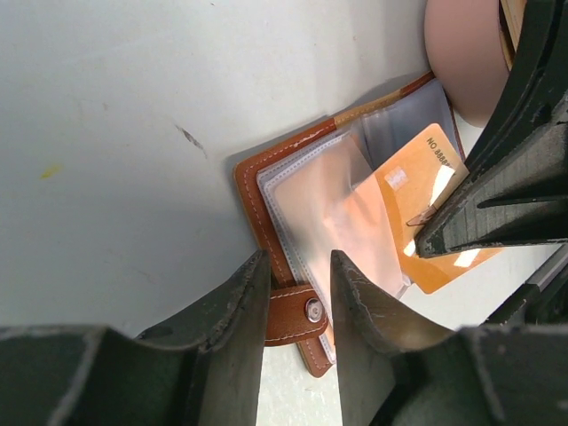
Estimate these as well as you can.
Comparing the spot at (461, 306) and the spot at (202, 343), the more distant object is the spot at (461, 306).
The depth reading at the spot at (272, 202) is 14.6 cm.
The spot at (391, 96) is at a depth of 19.3 cm.
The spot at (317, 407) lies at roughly 17.8 cm from the camera.
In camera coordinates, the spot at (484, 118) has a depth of 21.4 cm.
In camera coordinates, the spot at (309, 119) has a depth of 16.4 cm.
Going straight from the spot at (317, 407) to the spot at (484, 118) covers 18.1 cm.
